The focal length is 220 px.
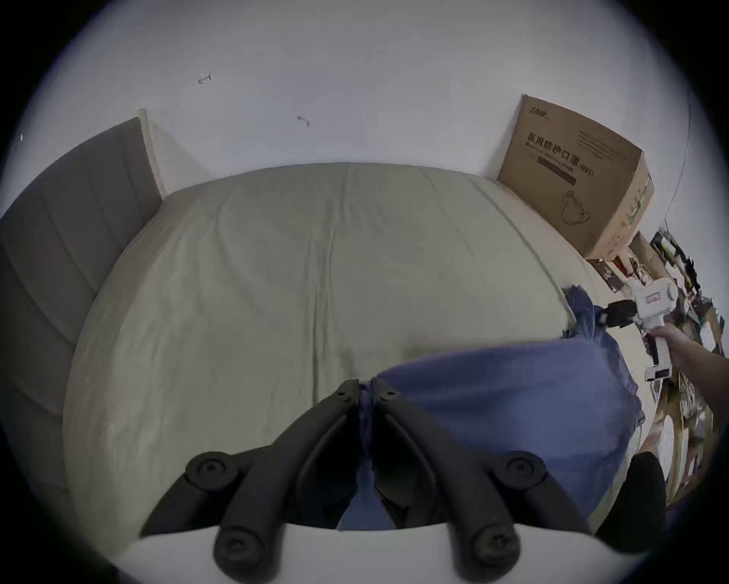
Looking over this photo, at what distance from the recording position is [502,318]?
29.0cm

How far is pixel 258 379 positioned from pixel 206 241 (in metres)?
0.321

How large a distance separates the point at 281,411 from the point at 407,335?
0.171 metres

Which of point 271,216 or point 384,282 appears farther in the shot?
point 271,216

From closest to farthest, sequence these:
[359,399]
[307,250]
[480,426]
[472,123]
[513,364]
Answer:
[359,399], [480,426], [513,364], [307,250], [472,123]

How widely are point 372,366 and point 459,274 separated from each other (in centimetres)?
22.0

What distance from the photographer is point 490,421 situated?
0.635 feet

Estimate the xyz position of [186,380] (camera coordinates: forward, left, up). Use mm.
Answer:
(189, 217, -105)

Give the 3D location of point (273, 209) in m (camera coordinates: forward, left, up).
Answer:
(0.438, 0.206, 0.189)

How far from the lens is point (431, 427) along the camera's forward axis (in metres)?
0.067

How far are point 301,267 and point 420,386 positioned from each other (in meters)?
0.239

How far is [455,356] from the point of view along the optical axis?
24.1 cm

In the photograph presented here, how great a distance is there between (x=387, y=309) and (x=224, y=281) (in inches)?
9.98

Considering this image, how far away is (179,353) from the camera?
0.209m

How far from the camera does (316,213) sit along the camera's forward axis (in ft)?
1.421

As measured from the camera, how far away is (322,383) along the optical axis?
0.215 meters

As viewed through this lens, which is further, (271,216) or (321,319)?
(271,216)

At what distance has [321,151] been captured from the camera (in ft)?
2.153

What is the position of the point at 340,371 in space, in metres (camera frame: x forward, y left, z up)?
(0.225, 0.027, -0.086)

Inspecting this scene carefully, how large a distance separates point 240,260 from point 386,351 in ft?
0.909

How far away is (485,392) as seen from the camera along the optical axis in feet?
0.702

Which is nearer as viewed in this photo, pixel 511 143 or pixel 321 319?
pixel 321 319

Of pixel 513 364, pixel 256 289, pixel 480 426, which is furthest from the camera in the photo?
pixel 256 289
